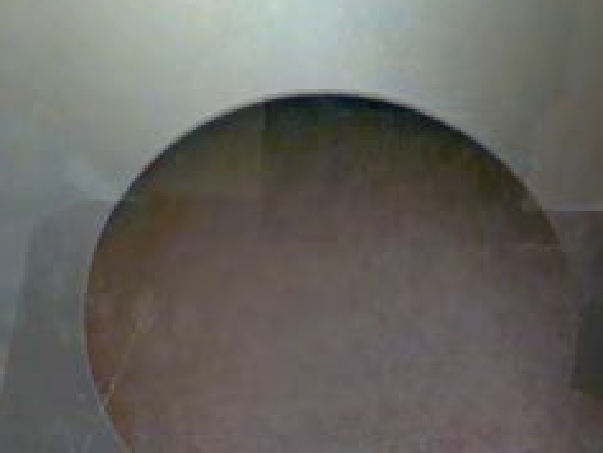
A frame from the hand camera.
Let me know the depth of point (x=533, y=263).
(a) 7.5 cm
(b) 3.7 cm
(a)
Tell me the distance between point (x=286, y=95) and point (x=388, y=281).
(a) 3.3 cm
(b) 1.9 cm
(b)
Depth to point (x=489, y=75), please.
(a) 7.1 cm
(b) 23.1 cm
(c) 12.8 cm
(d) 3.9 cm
(a)
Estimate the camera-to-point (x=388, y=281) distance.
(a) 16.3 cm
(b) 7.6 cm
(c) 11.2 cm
(b)
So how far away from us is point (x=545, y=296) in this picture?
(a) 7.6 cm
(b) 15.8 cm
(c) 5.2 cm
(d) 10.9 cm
(a)
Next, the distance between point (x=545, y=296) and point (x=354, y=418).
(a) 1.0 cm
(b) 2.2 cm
(b)
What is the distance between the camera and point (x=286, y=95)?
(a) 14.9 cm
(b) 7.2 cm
(b)
